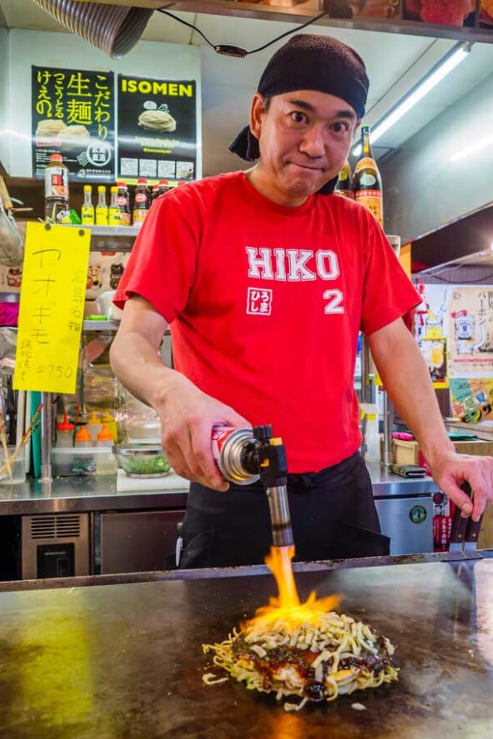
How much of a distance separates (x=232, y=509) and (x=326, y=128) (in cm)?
97

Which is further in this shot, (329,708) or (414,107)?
(414,107)

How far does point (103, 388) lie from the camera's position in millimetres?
3461

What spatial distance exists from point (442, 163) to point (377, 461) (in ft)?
9.04

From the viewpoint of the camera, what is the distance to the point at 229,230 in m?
1.67

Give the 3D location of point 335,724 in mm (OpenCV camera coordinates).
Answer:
(121, 484, 865)

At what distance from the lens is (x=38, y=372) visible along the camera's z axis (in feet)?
9.15

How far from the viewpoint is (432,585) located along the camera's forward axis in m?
1.38

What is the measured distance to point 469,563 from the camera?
152cm

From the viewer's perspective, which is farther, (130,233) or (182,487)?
(130,233)

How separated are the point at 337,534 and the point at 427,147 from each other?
4389 mm

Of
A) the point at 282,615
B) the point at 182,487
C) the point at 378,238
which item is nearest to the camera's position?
the point at 282,615

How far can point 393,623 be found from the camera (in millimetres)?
1198

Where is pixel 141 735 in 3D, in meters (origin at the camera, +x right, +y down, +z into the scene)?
(-0.14, 0.47, 0.82)

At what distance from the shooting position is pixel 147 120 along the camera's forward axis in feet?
13.6

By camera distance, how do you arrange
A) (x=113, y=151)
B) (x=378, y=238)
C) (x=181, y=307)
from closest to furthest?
(x=181, y=307)
(x=378, y=238)
(x=113, y=151)

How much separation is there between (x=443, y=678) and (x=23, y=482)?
228 cm

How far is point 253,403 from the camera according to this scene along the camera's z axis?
1603mm

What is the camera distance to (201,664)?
1.03 metres

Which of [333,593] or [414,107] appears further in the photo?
[414,107]

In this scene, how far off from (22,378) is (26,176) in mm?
1741

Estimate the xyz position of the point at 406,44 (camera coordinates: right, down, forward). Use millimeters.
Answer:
(1041, -2113, 4235)

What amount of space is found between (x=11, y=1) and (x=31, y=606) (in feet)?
12.2
